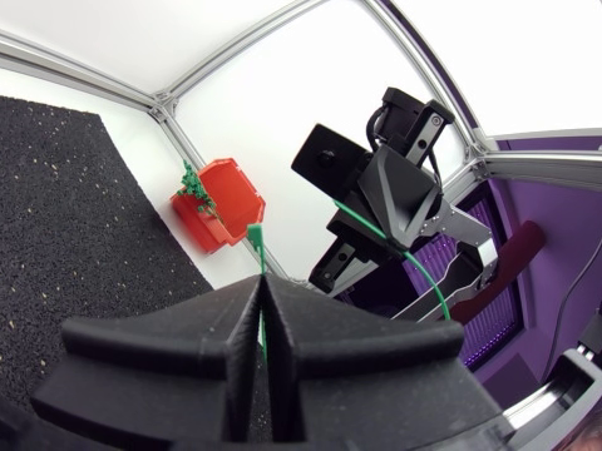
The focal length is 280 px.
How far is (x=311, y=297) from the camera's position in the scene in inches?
3.01

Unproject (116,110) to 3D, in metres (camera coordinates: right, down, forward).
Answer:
(-0.391, -0.244, 0.479)

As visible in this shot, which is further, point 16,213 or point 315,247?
point 315,247

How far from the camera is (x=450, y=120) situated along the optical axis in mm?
166

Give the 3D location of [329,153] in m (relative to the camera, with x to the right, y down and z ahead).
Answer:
(0.022, -0.054, 0.211)

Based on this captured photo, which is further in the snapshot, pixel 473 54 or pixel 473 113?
pixel 473 113

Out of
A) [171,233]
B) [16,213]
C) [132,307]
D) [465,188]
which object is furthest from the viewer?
[465,188]

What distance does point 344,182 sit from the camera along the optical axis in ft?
0.712

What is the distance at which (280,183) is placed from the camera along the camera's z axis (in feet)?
2.623

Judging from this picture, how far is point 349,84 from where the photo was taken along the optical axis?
2.456 feet

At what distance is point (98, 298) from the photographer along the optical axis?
0.677 feet

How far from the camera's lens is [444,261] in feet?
8.974

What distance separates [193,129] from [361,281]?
5.300ft

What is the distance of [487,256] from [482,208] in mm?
2731

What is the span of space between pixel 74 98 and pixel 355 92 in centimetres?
71.2

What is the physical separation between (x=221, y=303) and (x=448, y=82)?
93.1cm

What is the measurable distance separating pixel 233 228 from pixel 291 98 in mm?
410

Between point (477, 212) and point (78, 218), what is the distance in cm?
317.6

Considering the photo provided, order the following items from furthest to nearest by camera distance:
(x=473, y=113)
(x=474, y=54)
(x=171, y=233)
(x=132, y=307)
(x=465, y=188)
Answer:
(x=465, y=188), (x=473, y=113), (x=474, y=54), (x=171, y=233), (x=132, y=307)

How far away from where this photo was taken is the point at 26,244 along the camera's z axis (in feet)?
0.496

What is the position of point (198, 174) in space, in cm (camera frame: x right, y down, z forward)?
(-17.8, -8.8, 46.9)

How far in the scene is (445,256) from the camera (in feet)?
8.938

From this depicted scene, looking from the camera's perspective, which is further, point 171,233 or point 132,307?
point 171,233
